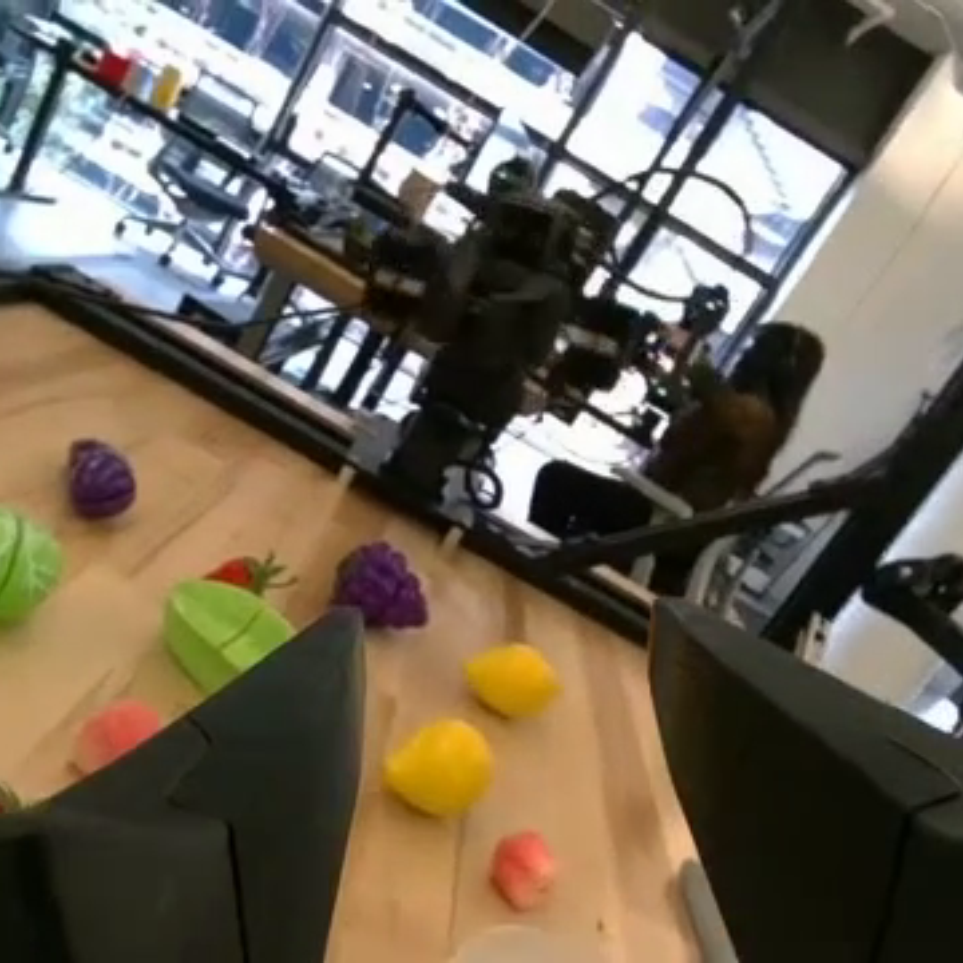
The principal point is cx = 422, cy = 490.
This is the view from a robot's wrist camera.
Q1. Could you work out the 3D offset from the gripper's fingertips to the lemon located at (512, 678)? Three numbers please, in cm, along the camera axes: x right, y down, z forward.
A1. (4.3, 9.4, 41.1)

